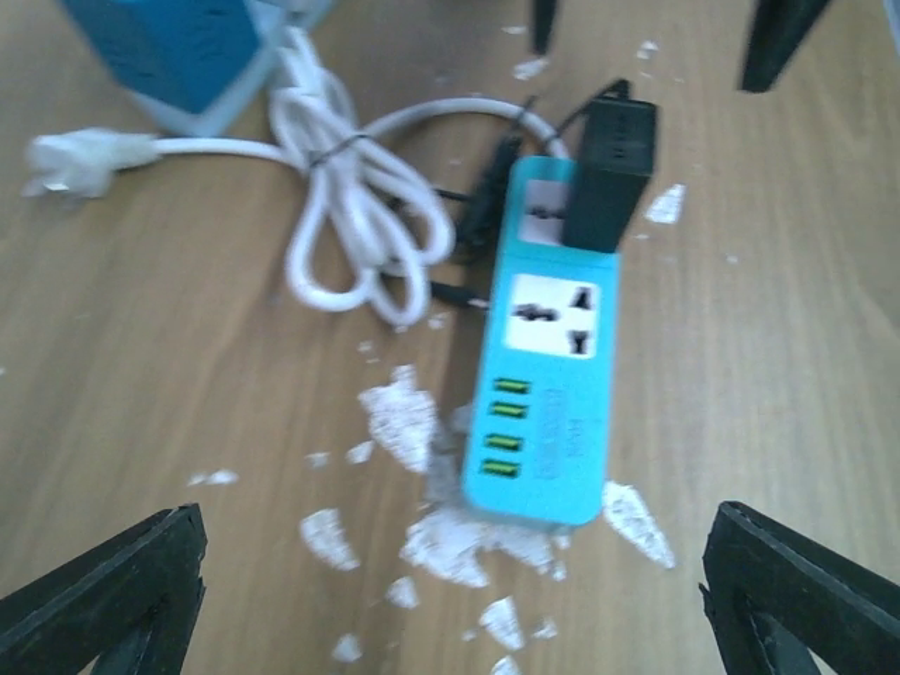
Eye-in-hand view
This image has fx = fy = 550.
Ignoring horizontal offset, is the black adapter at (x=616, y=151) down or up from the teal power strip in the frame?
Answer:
Up
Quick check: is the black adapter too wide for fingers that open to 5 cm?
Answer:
No
